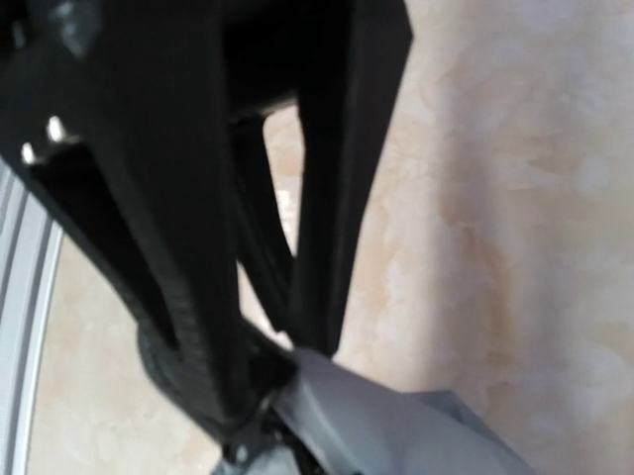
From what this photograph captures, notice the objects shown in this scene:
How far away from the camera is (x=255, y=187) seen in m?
0.127

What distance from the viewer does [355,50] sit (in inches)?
3.45

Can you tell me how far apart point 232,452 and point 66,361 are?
0.187 m

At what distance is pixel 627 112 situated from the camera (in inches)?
7.66

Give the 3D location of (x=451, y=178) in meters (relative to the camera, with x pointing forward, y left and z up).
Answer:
(0.213, -0.060, 0.026)

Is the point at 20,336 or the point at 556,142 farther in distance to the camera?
the point at 20,336

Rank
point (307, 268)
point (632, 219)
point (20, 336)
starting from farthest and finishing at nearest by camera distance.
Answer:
point (20, 336) → point (632, 219) → point (307, 268)

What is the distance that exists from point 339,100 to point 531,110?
15.3 centimetres

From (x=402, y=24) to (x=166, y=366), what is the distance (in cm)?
8.4

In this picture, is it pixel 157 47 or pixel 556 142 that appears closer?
pixel 157 47

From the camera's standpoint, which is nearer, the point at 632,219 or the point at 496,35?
the point at 632,219

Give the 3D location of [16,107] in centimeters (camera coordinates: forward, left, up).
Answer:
(7.7, 5.0, 2.2)

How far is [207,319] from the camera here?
82mm

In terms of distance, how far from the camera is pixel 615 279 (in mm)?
178

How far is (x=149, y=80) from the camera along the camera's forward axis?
6.1cm

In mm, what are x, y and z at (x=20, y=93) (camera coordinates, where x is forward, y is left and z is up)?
(72, 46, 23)

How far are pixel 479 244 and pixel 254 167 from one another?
0.112m

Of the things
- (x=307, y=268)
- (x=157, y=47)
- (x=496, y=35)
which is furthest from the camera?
(x=496, y=35)

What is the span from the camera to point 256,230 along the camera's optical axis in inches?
4.88

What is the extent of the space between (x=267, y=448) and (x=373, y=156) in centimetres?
6.5

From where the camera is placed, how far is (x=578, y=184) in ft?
0.635

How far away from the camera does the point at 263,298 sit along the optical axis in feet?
0.411
